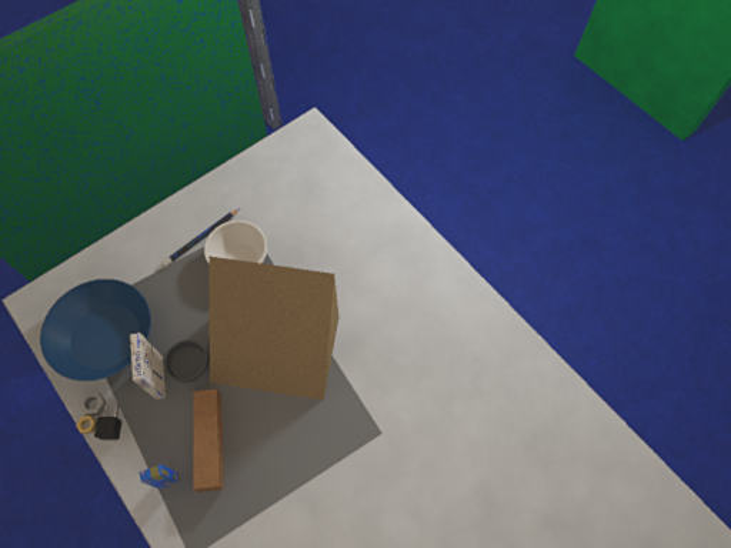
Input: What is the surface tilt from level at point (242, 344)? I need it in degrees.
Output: 50 degrees
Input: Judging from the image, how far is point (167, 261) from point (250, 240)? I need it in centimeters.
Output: 11.7 cm
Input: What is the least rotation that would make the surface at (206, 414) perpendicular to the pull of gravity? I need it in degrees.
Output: 0 degrees
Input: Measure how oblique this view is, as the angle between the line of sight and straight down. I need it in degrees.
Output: 26 degrees
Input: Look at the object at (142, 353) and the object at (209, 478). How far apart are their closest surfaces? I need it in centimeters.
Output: 4.1 cm
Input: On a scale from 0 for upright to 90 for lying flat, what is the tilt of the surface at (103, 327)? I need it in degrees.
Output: 90 degrees
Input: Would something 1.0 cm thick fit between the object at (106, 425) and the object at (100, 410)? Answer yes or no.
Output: no
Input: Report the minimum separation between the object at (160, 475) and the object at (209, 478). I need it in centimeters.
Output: 2.3 cm
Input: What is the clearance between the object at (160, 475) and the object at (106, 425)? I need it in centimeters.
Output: 7.0 cm
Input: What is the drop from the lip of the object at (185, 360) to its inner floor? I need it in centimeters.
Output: 1.3 cm
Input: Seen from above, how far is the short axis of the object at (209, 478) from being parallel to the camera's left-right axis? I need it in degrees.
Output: 7 degrees
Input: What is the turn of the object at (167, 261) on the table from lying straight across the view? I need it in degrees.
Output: 43 degrees
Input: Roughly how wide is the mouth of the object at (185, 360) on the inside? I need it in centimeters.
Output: 4.9 cm
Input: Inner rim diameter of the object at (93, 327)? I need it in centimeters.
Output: 13.5 cm
